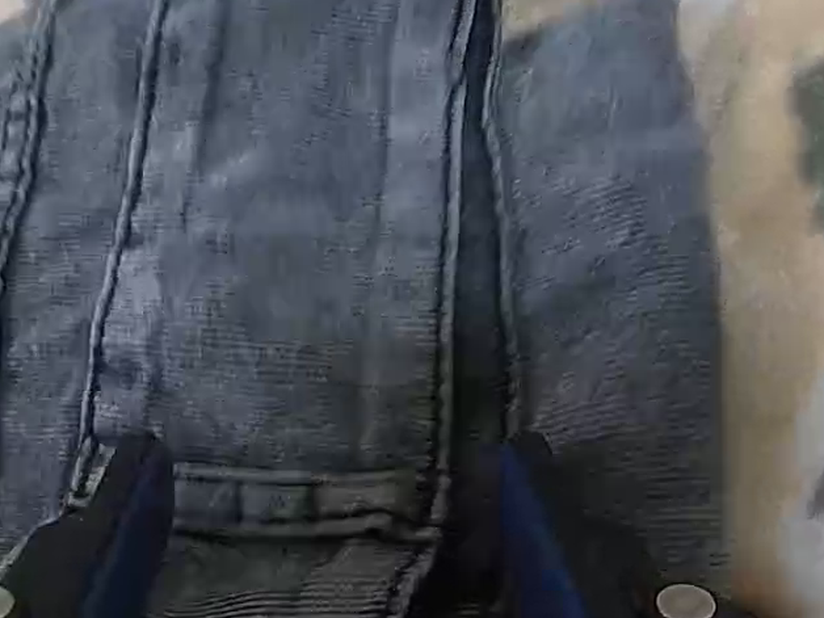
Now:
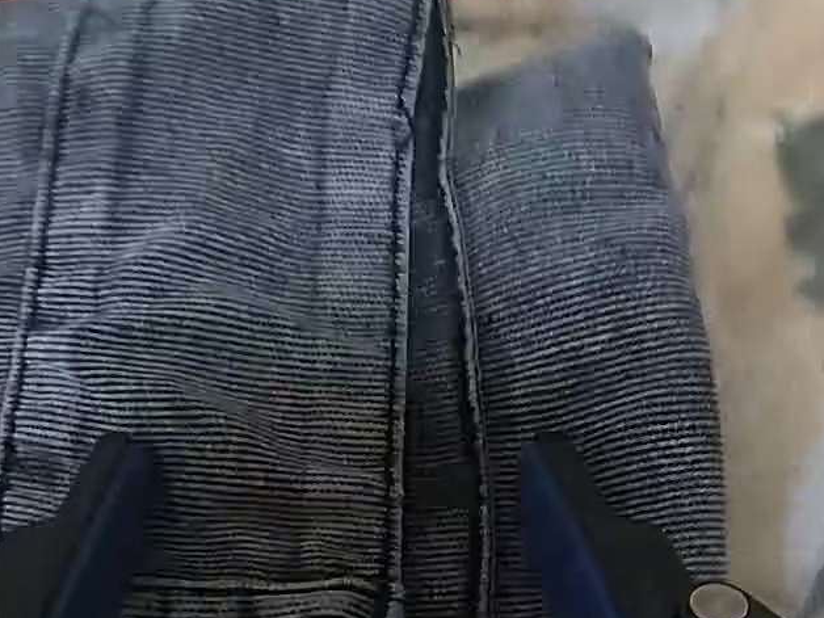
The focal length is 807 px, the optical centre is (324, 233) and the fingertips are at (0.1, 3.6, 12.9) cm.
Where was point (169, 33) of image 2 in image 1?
out of view
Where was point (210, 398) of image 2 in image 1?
[279, 307]
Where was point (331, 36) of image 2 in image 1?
out of view
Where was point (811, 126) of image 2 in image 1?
out of view
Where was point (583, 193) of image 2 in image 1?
[606, 129]
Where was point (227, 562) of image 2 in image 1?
[294, 454]
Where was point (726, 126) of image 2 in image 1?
[748, 68]
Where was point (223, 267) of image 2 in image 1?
[296, 194]
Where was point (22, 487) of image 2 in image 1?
[109, 388]
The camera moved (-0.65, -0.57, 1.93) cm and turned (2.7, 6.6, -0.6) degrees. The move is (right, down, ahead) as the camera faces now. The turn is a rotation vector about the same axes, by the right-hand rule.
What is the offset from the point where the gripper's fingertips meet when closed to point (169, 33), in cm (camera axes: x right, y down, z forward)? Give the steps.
Same point in image 1: out of view, so can't triangulate
Depth ~ 14.6 cm
Right of the camera ~ -2.9 cm
Down from the camera ~ -3.8 cm
Offset = (right, down, depth) - fingertips = (-2.9, -3.8, 14.6) - (0.1, 3.6, 12.9) = (-3.0, -7.4, 1.7) cm
If I closed now, would that point be between the fingertips? no
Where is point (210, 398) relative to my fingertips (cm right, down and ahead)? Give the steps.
Same point in image 1: (279, 307)
Lens distortion: small
Corrected for the turn = (279, 307) rotated by (-2.7, -6.6, 0.6) degrees = (183, 346)
Disparity in y = 346 - 398 = -52 px
Pixels from centre = 346 - 233 = 113 px
Depth = (focal length * move down - pixels from centre * move ahead) / disparity = (807 * (-0.57) - 113 * 1.93) / (-52) = (-459.99 - 218.09) / (-52) = -678.08 / (-52) = 13.0 cm
Right of the camera = (x - centre x) * depth / focal length = (210 - 324) * 13.0 / 807 = -1.8 cm
Down from the camera = (y - centre y) * depth / focal length = (398 - 233) * 13.0 / 807 = 2.7 cm
Offset = (right, down, depth) - fingertips = (-1.8, 2.7, 13.0) - (0.1, 3.6, 12.9) = (-1.9, -0.9, 0.1) cm
If I closed now, would that point be between the fingertips? yes
